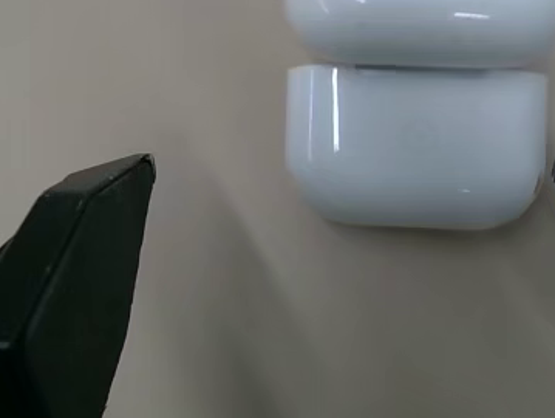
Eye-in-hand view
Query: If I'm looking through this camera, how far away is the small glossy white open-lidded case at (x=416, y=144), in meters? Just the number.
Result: 0.099
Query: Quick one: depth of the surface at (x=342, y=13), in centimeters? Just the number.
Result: 9.2
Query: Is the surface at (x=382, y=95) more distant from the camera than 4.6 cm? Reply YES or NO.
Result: YES.
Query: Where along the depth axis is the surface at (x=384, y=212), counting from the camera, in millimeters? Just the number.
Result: 104
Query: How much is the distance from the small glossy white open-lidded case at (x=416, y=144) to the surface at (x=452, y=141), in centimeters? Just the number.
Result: 0.6
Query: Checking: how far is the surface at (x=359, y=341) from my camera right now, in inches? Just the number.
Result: 4.6
